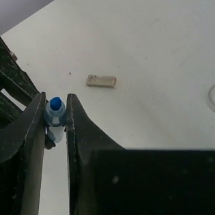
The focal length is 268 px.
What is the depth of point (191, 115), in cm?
41.0
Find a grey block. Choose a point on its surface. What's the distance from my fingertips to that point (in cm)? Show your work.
Where the fingertips would meet: at (57, 100), depth ≈ 14.9 cm
Grey block: at (101, 81), depth ≈ 50.1 cm
Ahead = object depth − fingertip depth = 50.1 − 14.9 = 35.2 cm
Right of the fingertips ≈ 6.6 cm
Down from the fingertips ≈ 0.3 cm
Straight-line distance = √(ahead² + right² + down²) = √(35.2² + 6.6² + 0.3²) = 35.8 cm
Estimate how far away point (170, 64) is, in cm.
47.4
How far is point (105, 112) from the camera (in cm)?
47.3
